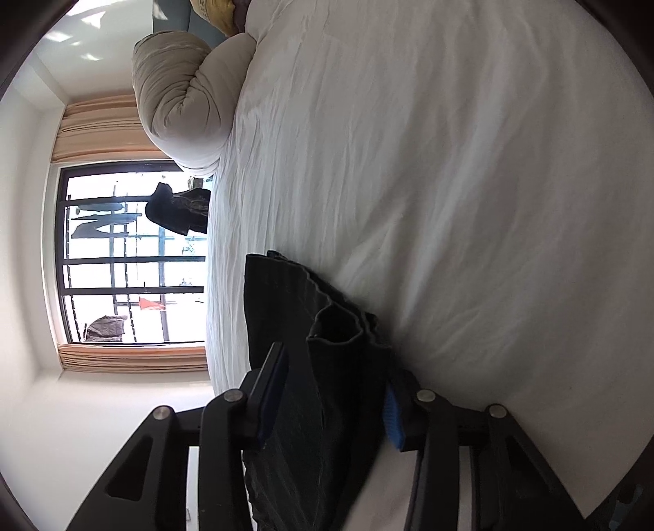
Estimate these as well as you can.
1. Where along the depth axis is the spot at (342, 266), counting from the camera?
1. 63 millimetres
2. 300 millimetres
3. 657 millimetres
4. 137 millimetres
4.
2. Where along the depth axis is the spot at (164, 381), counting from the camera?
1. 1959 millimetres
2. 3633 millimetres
1.
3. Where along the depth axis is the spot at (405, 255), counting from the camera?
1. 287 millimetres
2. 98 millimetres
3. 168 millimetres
2.
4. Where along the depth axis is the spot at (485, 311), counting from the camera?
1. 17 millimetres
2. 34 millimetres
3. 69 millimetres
3.
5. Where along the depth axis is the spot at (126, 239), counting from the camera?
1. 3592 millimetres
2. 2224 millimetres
2.
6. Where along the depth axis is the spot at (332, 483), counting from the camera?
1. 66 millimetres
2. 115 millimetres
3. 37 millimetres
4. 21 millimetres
2.
